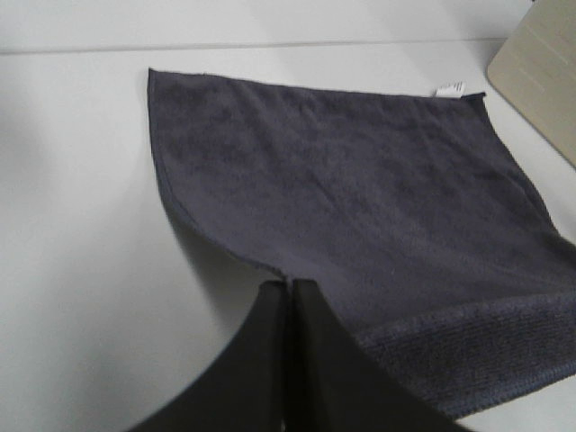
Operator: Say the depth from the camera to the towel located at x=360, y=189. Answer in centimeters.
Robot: about 33.6 cm
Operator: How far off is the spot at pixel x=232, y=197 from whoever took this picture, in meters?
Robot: about 0.302 m
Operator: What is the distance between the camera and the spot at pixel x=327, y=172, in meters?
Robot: about 0.336 m
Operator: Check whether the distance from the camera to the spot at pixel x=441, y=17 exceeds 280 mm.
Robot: yes
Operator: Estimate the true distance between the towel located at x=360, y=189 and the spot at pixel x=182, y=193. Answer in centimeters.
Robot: about 13.2 cm
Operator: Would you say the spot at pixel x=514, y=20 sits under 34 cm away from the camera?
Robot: no
